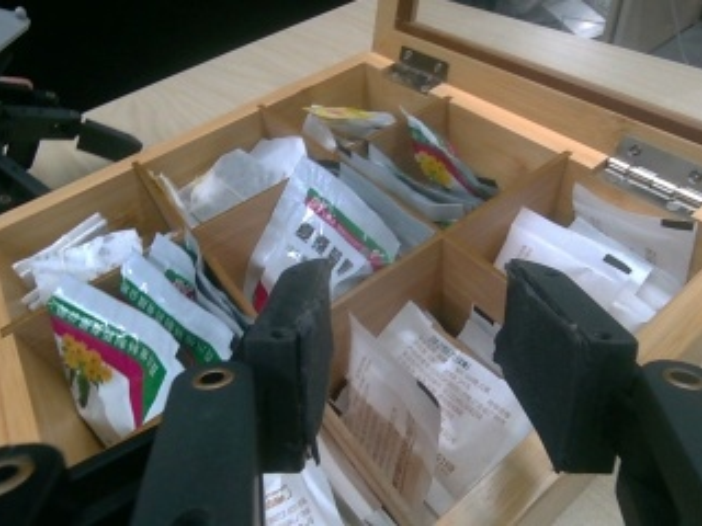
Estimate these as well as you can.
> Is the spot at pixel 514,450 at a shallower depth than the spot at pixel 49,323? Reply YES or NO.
YES
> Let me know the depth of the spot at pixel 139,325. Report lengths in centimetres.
~16.3 cm
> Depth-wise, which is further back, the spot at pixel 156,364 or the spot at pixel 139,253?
the spot at pixel 139,253
